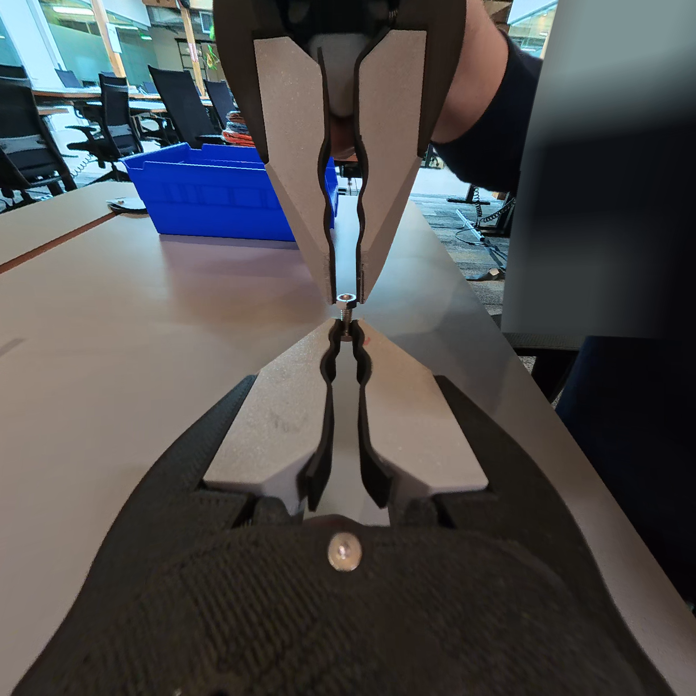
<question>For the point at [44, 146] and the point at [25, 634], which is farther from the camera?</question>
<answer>The point at [44, 146] is the more distant one.</answer>
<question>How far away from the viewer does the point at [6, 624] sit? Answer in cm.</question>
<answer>Somewhere near 12.6 centimeters.</answer>
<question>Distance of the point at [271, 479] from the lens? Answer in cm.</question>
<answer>6.5 centimeters from the camera.</answer>
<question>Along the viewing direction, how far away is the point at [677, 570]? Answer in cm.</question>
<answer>Around 18.6 centimeters.</answer>
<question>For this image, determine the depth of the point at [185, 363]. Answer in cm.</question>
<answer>Looks like 25.2 centimeters.</answer>
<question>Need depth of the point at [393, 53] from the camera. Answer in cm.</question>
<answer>Approximately 10.9 centimeters.</answer>
